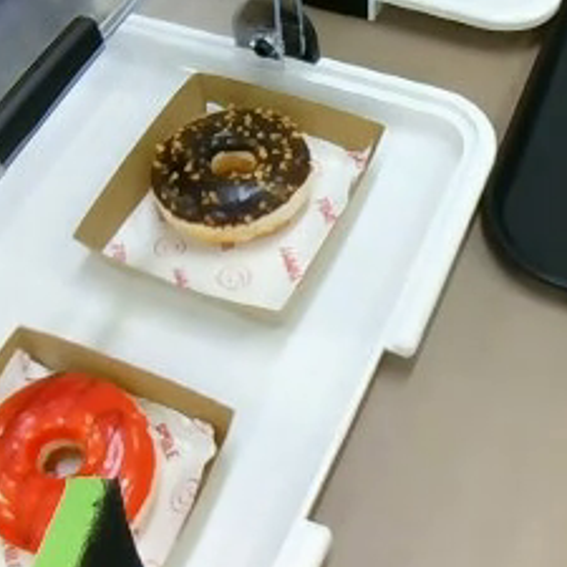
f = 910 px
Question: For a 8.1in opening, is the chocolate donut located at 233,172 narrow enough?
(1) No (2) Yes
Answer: 2

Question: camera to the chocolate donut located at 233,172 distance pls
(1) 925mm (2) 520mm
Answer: 2

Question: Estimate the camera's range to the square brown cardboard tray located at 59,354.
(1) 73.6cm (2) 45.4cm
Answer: 2

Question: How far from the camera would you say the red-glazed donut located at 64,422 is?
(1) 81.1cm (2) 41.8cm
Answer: 2

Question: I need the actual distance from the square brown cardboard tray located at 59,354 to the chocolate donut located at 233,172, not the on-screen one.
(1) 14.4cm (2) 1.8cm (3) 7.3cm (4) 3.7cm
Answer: 1

